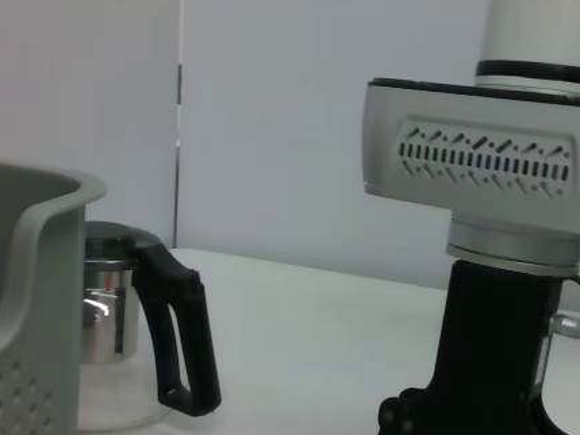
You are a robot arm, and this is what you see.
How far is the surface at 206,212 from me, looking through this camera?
Approximately 932 mm.
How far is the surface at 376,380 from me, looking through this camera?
Approximately 632 mm.
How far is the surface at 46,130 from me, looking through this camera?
Approximately 695 mm.
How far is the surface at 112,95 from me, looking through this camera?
Approximately 787 mm.
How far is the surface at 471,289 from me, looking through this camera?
Approximately 327 mm.
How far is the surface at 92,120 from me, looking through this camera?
Approximately 760 mm.
